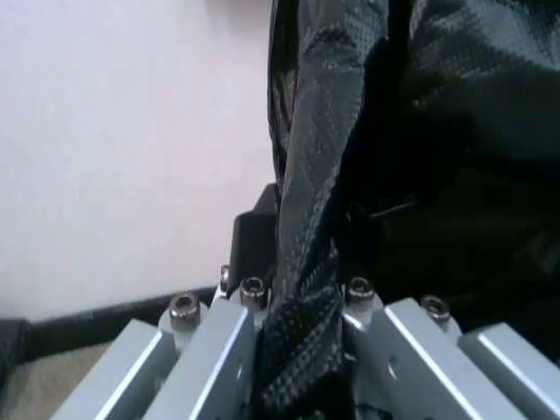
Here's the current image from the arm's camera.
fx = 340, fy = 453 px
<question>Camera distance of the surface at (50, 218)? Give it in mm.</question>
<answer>around 458mm</answer>
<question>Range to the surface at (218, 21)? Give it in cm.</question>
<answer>around 41.9cm</answer>
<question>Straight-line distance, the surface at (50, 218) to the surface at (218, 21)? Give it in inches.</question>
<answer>around 12.3in</answer>
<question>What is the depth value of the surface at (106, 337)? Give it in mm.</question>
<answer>around 535mm</answer>
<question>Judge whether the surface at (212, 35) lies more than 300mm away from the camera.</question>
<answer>yes</answer>
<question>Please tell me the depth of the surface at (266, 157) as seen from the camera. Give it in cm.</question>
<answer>around 50.3cm</answer>
